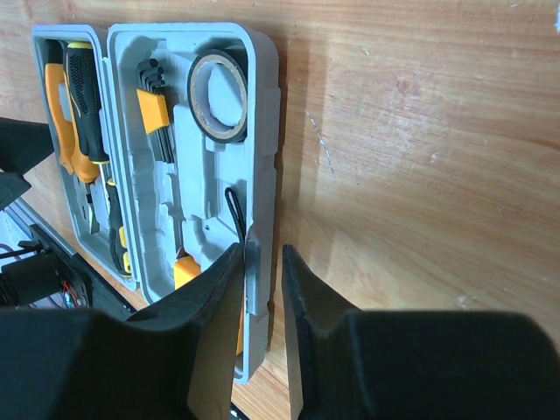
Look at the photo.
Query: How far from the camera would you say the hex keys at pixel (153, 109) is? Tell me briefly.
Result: 199 mm.
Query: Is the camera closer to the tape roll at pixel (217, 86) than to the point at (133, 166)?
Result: Yes.
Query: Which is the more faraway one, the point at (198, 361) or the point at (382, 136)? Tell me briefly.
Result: the point at (382, 136)
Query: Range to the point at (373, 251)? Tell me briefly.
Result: It's about 150 mm away.
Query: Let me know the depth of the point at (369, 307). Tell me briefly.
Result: Estimated at 160 mm.
